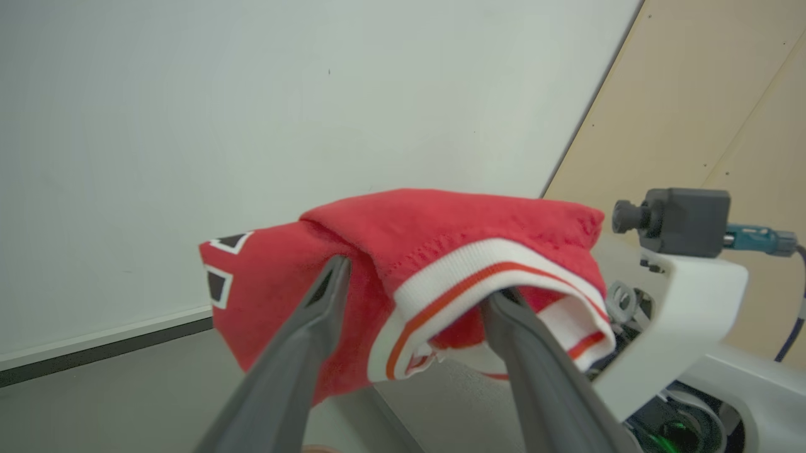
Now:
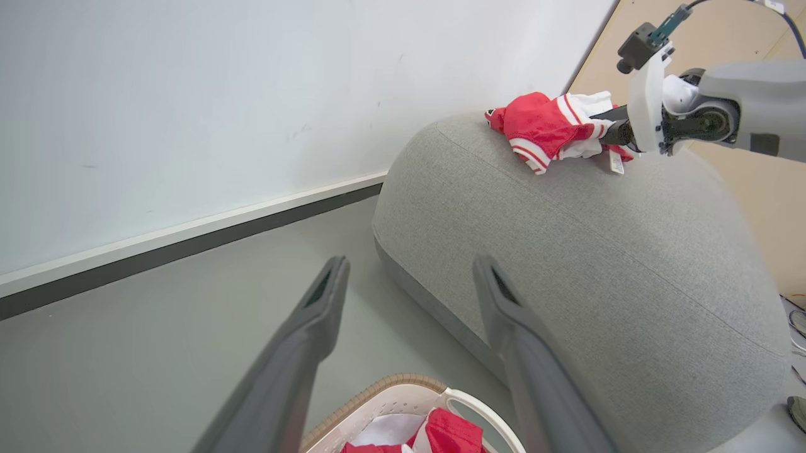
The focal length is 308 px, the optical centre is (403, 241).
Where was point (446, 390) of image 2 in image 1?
out of view
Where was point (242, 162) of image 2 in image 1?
hidden
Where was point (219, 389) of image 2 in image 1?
out of view
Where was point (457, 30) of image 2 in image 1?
[413, 176]
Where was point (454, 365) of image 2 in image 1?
out of view
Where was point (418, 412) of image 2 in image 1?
out of view
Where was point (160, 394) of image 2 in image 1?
out of view
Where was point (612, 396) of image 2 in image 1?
out of view
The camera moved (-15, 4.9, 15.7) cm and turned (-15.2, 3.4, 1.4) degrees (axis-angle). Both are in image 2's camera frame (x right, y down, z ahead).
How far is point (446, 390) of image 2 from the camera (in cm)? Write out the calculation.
In image 1: out of view, so can't triangulate
Depth ≈ 34.0 cm
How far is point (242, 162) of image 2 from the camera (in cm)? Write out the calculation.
In image 1: hidden, so can't triangulate
Depth ≈ 50.4 cm
